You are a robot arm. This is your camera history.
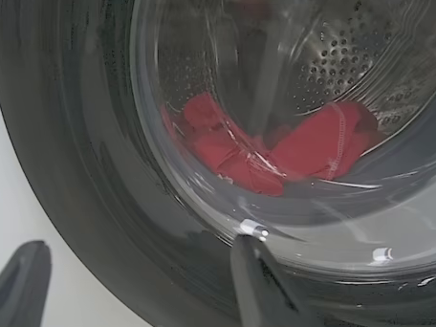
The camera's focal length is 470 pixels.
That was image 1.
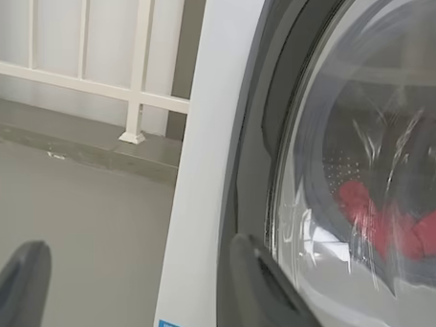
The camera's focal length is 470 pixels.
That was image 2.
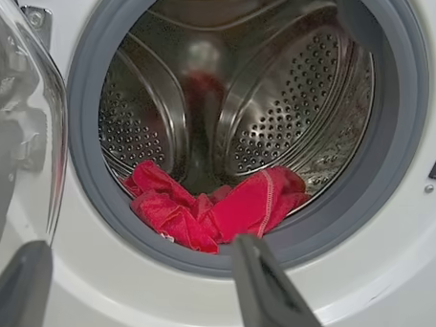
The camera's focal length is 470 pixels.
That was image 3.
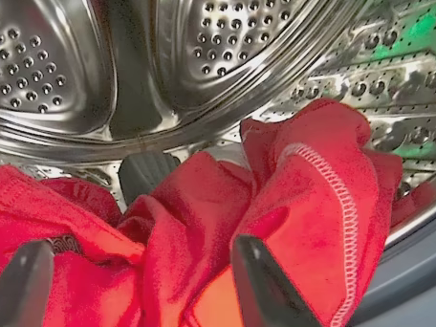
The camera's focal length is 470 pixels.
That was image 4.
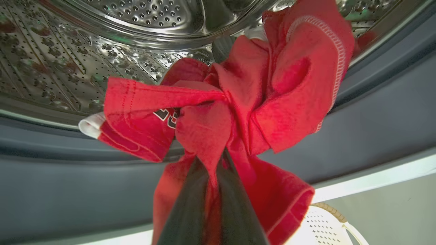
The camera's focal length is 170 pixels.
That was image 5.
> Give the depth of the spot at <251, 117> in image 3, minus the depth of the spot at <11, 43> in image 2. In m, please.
-0.499 m
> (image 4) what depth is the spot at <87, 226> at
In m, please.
0.186 m
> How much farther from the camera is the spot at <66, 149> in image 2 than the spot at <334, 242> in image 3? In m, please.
0.798 m
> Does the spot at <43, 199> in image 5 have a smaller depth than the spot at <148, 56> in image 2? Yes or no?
yes
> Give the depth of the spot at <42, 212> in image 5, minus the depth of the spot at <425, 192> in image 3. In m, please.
-0.378 m
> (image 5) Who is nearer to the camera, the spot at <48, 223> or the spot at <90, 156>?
the spot at <48, 223>
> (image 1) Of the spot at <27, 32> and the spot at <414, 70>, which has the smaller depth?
the spot at <27, 32>
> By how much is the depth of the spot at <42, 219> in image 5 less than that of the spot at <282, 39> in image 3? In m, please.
0.611 m
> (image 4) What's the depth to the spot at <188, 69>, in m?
0.374 m
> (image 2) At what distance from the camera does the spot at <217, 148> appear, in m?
0.524 m
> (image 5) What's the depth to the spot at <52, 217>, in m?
0.096 m
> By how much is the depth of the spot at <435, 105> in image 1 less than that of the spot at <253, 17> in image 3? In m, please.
0.256 m
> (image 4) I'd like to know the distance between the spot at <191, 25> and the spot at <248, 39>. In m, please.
0.049 m
